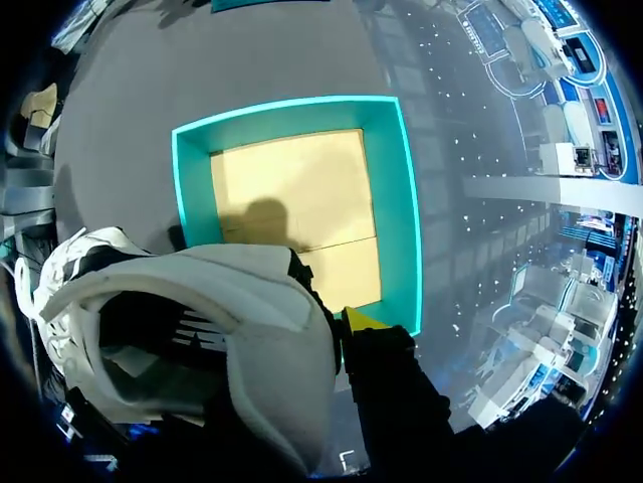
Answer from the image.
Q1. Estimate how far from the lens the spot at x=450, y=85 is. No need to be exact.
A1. Its depth is about 40 centimetres.

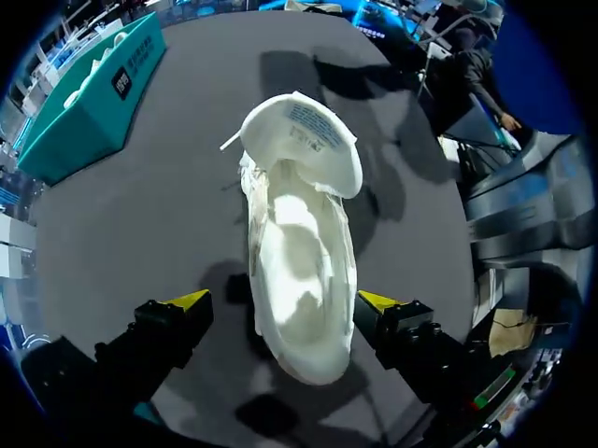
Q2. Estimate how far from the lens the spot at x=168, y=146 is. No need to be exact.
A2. Its depth is about 23 centimetres.

